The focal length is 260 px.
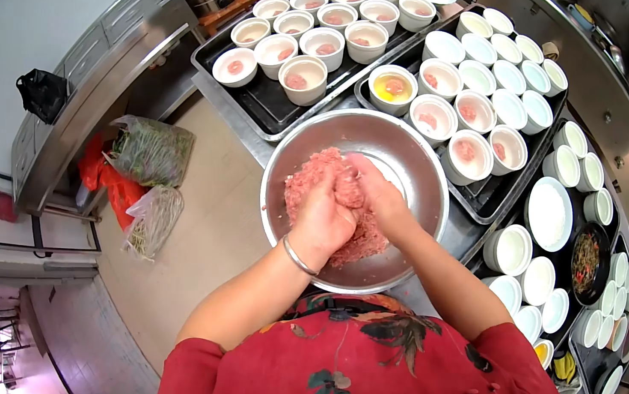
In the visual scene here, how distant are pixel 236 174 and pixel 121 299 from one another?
1220 mm

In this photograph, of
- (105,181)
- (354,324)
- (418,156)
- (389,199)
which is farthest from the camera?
(105,181)

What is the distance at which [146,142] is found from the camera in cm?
119.0

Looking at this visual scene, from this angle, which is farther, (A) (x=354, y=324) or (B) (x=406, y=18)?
(B) (x=406, y=18)

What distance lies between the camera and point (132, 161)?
1.155 meters

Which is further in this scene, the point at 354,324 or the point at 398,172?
the point at 398,172

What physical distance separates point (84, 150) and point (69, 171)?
546 mm

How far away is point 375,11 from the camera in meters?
0.530

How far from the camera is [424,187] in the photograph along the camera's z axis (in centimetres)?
45.6

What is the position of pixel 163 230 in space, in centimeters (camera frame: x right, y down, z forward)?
(-84.1, 18.4, 128.7)

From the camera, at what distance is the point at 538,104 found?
0.429 meters

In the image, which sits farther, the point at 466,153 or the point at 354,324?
the point at 466,153

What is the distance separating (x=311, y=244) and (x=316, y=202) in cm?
5.0

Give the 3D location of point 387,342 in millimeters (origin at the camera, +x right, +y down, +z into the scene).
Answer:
(72, 142, 225)

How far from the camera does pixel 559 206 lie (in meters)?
0.413

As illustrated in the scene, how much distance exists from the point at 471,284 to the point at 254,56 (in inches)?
23.08

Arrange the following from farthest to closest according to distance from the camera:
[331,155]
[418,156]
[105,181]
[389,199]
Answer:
1. [105,181]
2. [331,155]
3. [418,156]
4. [389,199]

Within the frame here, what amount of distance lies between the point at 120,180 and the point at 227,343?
137.9cm

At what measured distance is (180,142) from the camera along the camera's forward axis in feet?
4.382

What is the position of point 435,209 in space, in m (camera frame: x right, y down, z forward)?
(0.213, 0.021, 0.429)

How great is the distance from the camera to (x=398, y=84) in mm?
497

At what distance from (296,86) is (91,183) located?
5.149 feet

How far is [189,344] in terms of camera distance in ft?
0.759
